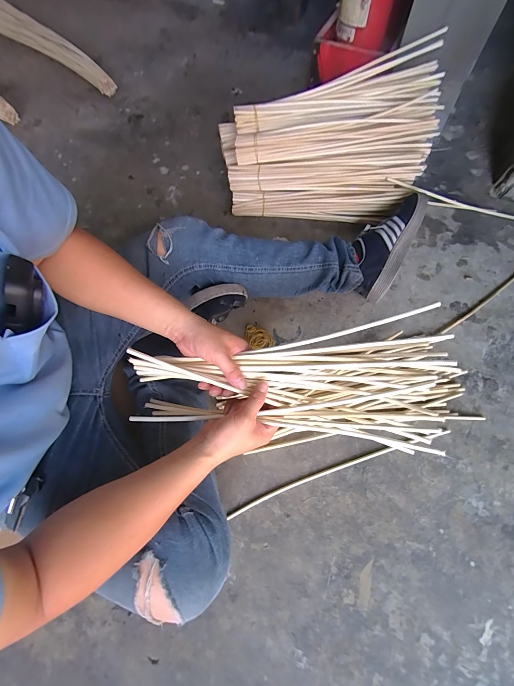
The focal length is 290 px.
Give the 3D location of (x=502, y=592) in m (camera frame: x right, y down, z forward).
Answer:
(0.394, 0.401, 0.430)

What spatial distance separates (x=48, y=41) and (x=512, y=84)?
149.2 cm

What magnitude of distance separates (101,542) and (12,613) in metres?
0.078

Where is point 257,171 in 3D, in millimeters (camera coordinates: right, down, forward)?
(1, -414, 734)

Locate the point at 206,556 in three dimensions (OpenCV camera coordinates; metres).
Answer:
(-0.064, 0.277, 0.360)

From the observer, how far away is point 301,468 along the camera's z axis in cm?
52.4

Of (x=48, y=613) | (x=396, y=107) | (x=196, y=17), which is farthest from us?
(x=196, y=17)

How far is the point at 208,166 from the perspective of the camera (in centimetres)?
88.1

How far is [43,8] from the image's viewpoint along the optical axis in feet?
4.311

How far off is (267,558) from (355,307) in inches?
20.88

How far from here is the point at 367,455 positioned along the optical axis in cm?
52.6

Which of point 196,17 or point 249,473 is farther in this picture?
point 196,17

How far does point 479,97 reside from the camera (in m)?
0.940

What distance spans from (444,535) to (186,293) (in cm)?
62.6

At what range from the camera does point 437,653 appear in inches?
15.90

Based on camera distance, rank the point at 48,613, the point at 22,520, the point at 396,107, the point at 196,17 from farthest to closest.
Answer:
the point at 196,17
the point at 396,107
the point at 22,520
the point at 48,613

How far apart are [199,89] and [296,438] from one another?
3.915 feet

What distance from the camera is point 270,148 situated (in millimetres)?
716

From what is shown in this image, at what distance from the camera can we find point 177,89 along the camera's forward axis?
3.510 ft

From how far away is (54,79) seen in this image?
3.559 feet

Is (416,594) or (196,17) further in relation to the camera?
(196,17)

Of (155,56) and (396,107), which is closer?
(396,107)

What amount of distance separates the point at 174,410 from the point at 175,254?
275mm
